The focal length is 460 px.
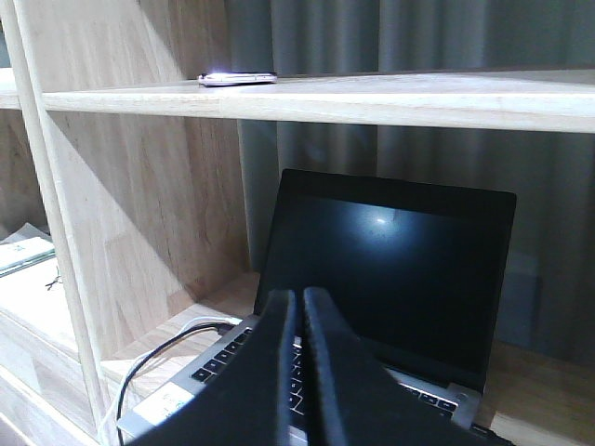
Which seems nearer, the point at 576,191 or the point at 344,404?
the point at 344,404

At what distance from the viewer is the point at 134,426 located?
47.0cm

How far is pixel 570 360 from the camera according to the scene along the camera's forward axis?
0.552m

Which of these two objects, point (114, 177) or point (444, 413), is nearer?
point (444, 413)

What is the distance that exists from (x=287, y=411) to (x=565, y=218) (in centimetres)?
58.3

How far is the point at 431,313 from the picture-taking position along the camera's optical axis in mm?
516

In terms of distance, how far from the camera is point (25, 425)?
2.816 ft

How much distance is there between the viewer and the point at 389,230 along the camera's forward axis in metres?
0.559

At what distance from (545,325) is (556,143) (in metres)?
0.223

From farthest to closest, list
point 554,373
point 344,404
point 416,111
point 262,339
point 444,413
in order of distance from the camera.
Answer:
point 554,373
point 444,413
point 416,111
point 262,339
point 344,404

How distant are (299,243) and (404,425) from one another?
56.1cm

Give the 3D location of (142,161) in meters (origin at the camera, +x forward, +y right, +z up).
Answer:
(0.587, -0.200, 0.062)

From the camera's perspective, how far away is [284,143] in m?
0.766

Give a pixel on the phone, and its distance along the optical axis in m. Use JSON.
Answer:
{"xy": [237, 78], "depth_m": 0.418}

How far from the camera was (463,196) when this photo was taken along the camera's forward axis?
1.702 ft

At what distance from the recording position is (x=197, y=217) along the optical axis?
2.241 ft

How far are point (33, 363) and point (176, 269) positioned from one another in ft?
0.963

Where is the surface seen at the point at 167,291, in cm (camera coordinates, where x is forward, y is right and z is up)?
(65.5, -18.8, -11.6)
